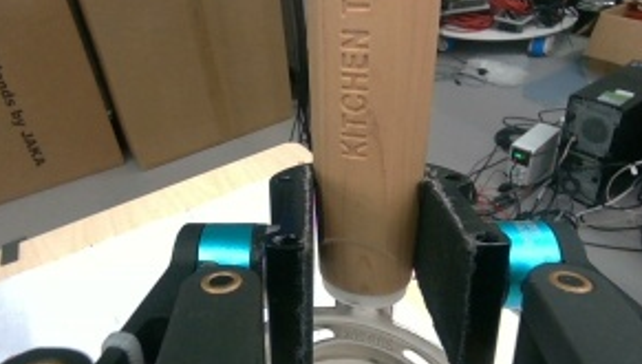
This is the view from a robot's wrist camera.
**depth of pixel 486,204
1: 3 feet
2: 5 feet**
2

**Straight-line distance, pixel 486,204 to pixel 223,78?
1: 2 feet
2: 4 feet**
2

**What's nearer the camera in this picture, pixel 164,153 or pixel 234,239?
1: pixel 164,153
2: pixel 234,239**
2

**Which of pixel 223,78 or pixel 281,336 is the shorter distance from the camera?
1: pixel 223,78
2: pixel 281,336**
2

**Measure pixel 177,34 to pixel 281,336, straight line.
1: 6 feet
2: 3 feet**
1

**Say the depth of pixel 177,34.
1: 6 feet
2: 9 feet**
1

